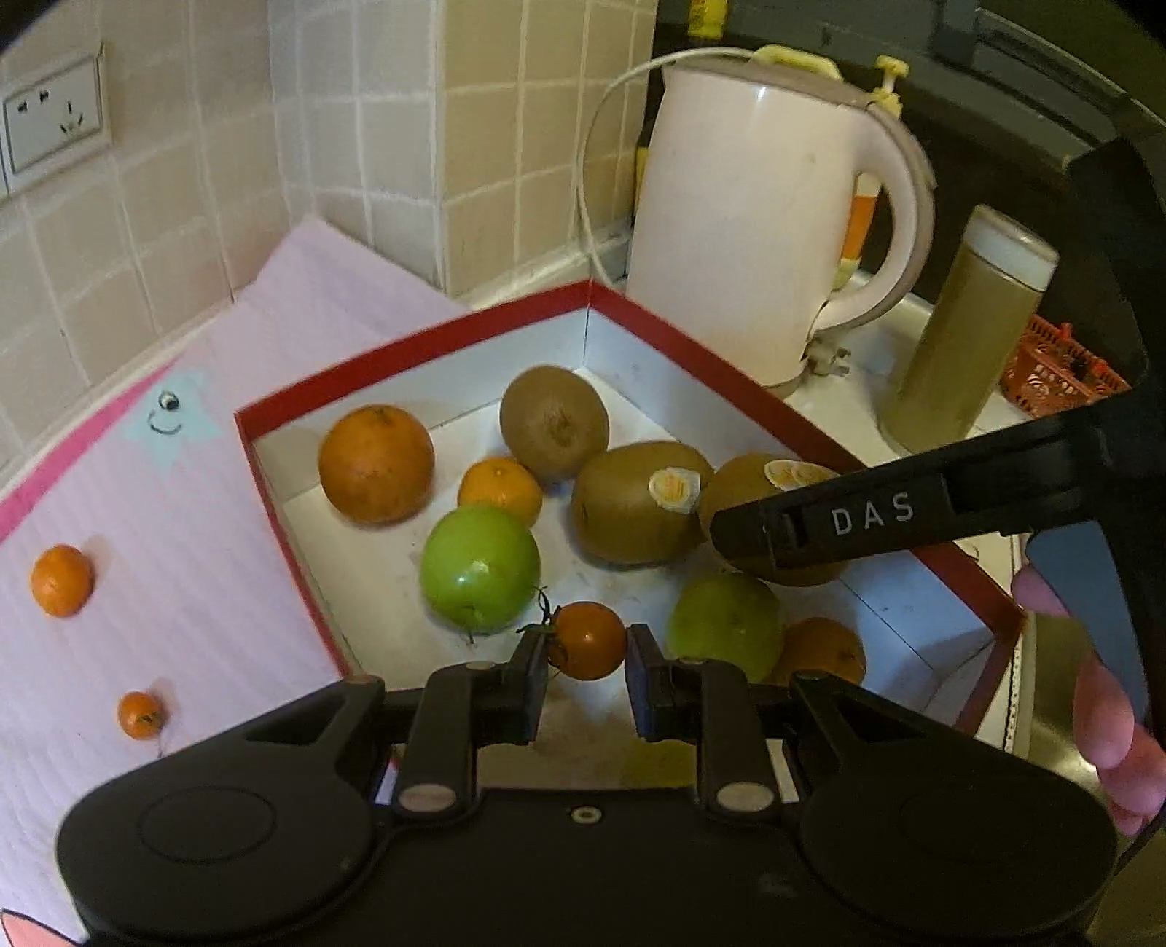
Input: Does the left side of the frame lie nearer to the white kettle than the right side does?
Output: No
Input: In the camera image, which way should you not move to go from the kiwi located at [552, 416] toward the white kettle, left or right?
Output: Left
